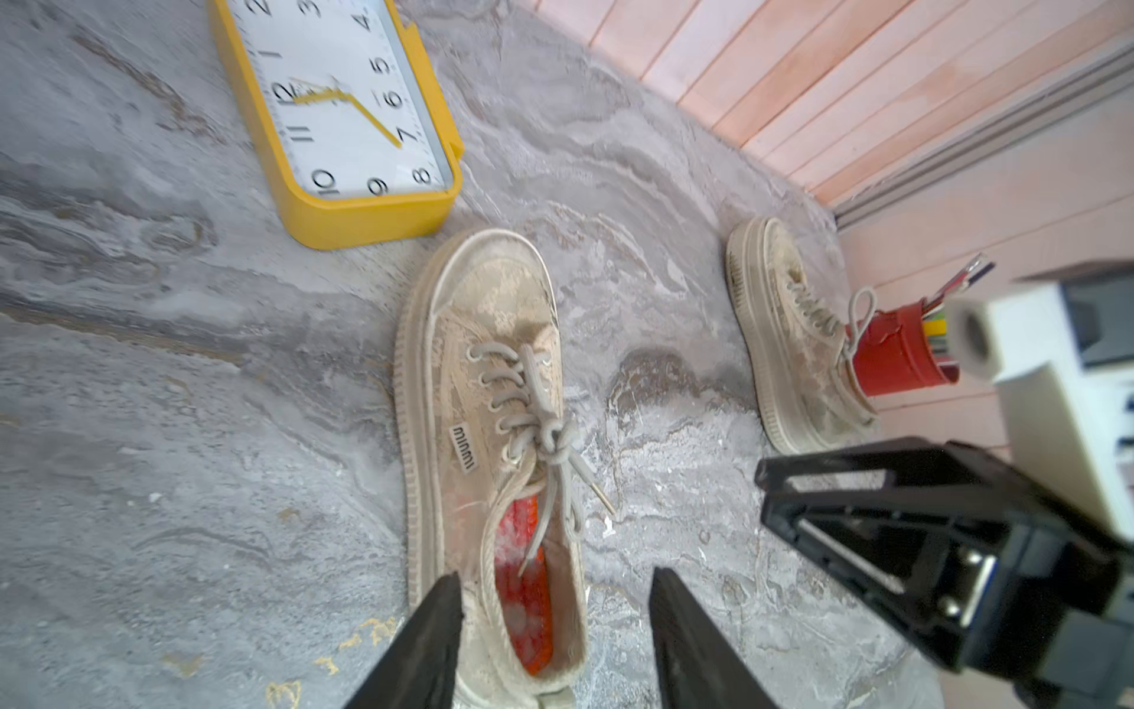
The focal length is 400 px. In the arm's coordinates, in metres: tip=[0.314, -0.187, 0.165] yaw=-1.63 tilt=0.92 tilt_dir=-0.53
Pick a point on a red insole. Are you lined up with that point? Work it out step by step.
Red insole: pixel (528, 582)
Going straight down, the gripper lands at: (428, 544)
Error right in the picture ≈ 0.051 m
Error up in the picture ≈ -0.018 m
Picture right, in the arm's axes = (cos(yaw), sin(yaw)) = (cos(-1.63), sin(-1.63)) = (-0.059, -0.998)
Picture up, in the arm's axes = (-sin(yaw), cos(yaw)) = (0.998, -0.059)
Move = error right × picture right + error up × picture up = 0.051 × (-0.059, -0.998) + (-0.018) × (0.998, -0.059) = (-0.021, -0.050) m
Target = tip + move = (0.314, -0.187) + (-0.021, -0.050) = (0.293, -0.237) m
Distance to move = √((-0.021)² + (-0.050)²) = 0.054 m
Lined up (within 0.02 m)? 0.054 ≥ 0.02, so no
